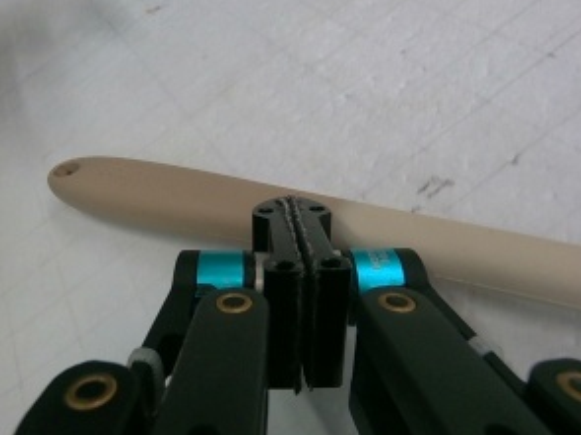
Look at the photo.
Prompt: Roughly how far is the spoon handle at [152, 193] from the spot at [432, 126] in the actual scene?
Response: 8.6 cm

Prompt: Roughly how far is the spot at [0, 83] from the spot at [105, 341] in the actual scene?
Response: 20.4 cm

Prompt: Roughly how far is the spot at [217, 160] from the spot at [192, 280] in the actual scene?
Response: 8.1 cm

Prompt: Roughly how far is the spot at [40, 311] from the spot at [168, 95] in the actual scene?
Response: 10.2 cm

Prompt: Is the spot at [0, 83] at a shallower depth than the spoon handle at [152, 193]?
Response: no

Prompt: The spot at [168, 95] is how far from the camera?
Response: 18.2 cm

